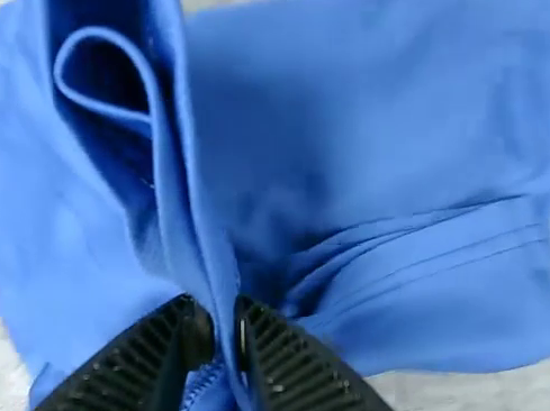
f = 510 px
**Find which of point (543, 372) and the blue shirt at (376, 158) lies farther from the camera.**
Point (543, 372)

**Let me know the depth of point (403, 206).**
20.0cm

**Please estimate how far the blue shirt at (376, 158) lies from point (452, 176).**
3.0cm

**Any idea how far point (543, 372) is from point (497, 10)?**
15.4cm

